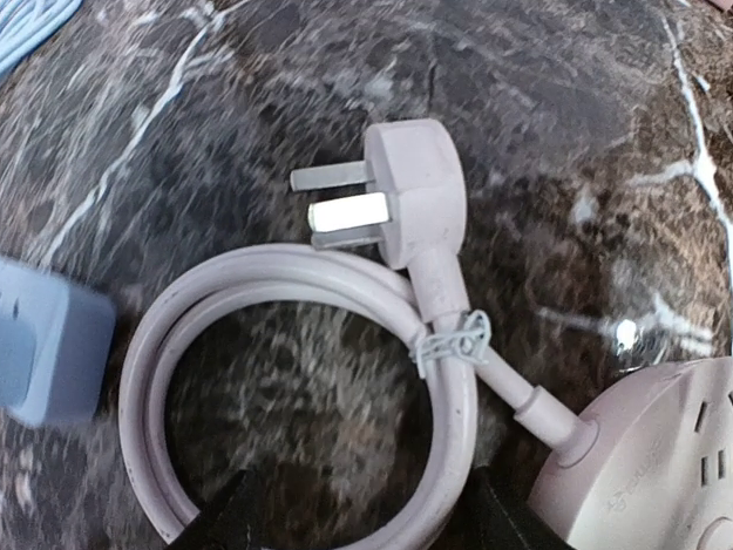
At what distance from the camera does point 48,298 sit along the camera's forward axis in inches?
3.49

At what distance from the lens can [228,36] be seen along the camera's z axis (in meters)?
0.145

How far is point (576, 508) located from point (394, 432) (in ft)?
0.167

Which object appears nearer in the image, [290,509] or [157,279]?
[290,509]

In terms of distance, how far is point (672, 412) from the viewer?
70 millimetres

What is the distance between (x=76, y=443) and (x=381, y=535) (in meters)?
0.103

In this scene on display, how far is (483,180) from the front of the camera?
4.70 inches

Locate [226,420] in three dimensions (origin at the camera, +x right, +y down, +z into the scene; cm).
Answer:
(-3.9, 4.1, 10.4)

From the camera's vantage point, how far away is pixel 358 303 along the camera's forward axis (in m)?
0.097

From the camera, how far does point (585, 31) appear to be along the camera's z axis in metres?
0.138

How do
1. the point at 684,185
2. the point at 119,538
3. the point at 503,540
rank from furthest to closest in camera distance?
1. the point at 684,185
2. the point at 119,538
3. the point at 503,540

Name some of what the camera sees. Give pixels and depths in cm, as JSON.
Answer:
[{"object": "blue adapter", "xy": [41, 358], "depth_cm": 8.4}, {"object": "white three-pin plug", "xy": [411, 198], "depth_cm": 8.3}]

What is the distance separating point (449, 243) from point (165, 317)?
0.078 meters

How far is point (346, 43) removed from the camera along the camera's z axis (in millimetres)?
139

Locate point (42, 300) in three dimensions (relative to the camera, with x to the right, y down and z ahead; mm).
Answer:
(-92, 7, 89)

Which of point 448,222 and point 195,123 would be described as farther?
point 195,123

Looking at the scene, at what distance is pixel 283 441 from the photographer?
10.2 centimetres
